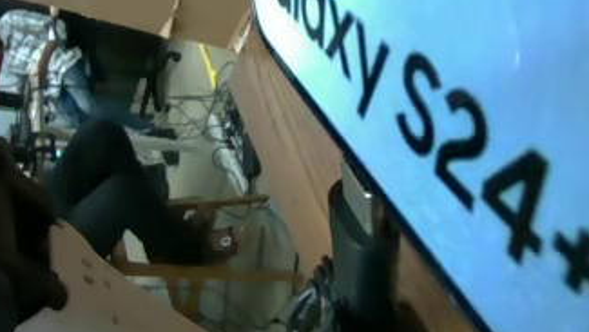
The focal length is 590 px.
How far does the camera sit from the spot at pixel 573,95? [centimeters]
3.5 centimeters from the camera.
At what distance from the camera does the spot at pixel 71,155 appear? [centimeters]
Approximately 217.7 centimeters.
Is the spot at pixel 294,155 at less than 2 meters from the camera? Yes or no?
Yes
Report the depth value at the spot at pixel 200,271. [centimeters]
About 222.3 centimeters.
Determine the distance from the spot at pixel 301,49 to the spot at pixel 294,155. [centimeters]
roughly 63.3 centimeters
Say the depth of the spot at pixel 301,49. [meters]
The depth is 0.073 meters.
